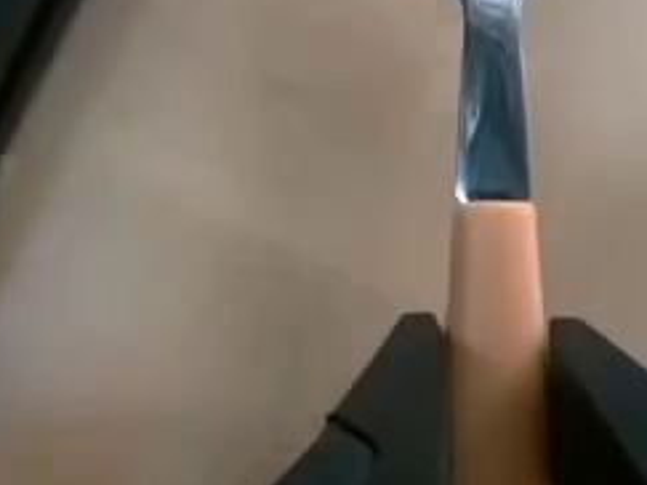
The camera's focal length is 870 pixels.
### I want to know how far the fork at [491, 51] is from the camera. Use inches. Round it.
About 4 inches.

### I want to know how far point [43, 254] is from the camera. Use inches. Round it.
About 6 inches.

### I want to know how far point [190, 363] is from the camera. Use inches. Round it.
About 6 inches.

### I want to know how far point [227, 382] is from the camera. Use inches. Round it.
About 6 inches.

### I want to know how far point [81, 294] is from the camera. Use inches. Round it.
About 6 inches.

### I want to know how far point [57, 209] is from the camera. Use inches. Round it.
About 6 inches.

